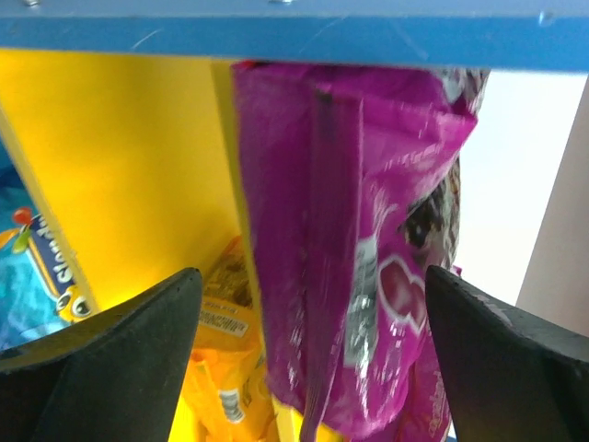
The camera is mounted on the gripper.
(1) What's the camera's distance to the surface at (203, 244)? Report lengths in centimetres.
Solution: 33.3 centimetres
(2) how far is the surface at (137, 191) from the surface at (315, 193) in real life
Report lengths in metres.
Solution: 0.188 metres
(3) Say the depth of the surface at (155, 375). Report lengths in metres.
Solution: 0.104 metres
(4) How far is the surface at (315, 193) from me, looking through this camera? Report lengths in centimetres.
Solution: 10.8 centimetres
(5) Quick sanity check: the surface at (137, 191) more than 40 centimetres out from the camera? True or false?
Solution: False
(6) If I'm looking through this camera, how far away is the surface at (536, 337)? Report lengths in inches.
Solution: 3.0 inches
